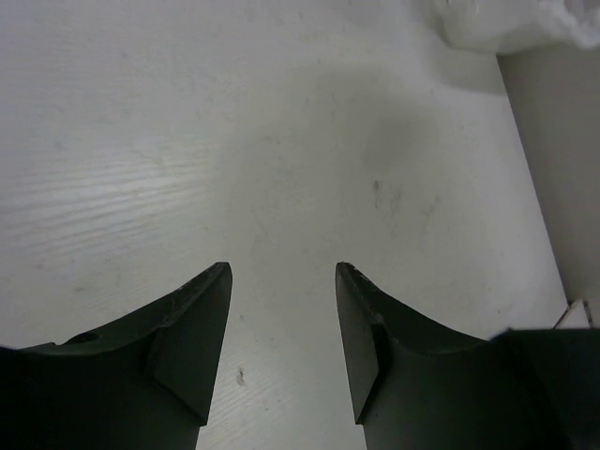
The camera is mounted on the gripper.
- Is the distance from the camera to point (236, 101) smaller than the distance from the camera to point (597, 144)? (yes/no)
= yes
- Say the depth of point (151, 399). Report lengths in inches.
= 2.8
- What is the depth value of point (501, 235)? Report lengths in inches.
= 18.1
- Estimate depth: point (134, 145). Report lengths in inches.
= 8.0
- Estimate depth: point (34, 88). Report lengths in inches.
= 7.0
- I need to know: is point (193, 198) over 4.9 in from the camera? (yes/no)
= yes
